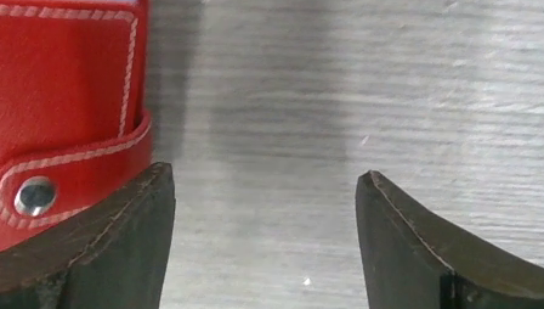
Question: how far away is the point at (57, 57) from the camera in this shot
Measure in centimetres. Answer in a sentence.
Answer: The point at (57, 57) appears at a camera distance of 12 cm.

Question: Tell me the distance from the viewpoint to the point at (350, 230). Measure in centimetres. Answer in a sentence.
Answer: The camera sees the point at (350, 230) at a depth of 18 cm.

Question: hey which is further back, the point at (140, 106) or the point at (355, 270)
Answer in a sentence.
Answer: Out of the point at (140, 106) and the point at (355, 270), the one further from the camera is the point at (355, 270).

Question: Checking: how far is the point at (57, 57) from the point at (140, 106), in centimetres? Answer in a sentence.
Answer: The actual distance between the point at (57, 57) and the point at (140, 106) is close to 3 cm.

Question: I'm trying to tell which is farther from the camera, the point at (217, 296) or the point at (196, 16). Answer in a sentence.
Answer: Of the point at (217, 296) and the point at (196, 16), the one sitting further away is the point at (217, 296).

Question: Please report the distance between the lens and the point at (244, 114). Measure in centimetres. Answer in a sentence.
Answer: Relative to the camera, the point at (244, 114) sits at a depth of 17 cm.

